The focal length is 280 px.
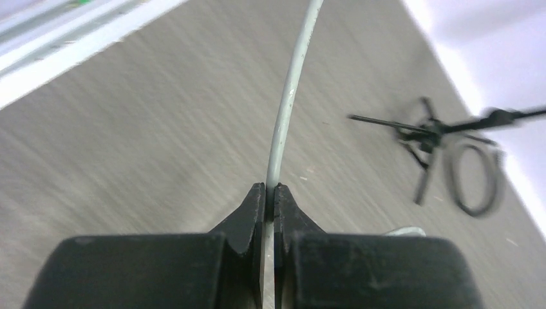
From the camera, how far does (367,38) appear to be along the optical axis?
1.453 ft

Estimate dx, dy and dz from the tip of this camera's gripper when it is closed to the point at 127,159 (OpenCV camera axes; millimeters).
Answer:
(-135, -14, 112)

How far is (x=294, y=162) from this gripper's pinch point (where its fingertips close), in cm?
20.2

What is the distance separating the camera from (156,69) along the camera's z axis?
0.931 ft

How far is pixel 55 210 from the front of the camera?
231 millimetres

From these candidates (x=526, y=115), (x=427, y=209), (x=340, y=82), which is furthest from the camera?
(x=427, y=209)

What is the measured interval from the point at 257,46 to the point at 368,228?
289mm

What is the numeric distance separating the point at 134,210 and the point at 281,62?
0.24 m

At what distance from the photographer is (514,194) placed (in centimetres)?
60.9

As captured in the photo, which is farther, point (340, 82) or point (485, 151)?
point (485, 151)

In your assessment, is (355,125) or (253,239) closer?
(253,239)

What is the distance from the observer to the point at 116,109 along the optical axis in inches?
10.32

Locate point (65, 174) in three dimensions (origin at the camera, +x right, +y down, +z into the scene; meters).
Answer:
(-0.178, 0.015, 0.237)

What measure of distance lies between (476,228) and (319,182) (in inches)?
14.89

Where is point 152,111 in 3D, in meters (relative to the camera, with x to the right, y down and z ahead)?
(-0.120, -0.045, 0.277)

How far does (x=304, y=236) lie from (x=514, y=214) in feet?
2.55

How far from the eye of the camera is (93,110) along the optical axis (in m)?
0.25

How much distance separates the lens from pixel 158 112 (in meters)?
0.28

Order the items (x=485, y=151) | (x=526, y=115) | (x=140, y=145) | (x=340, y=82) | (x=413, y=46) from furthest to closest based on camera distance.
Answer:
(x=485, y=151), (x=413, y=46), (x=340, y=82), (x=526, y=115), (x=140, y=145)

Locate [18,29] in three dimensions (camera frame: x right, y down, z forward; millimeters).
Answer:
(-219, -109, 237)

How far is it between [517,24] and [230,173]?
1.697 ft

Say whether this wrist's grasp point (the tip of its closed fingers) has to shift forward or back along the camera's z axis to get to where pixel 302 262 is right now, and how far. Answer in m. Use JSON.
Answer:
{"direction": "back", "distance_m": 0.117}

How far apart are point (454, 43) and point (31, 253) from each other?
2.222 ft

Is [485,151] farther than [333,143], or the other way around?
[485,151]

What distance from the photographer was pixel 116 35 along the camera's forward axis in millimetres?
271

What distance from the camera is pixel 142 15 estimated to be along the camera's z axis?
0.28 metres

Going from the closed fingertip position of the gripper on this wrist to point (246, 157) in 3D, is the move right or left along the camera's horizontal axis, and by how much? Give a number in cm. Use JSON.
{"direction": "left", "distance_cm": 2.8}
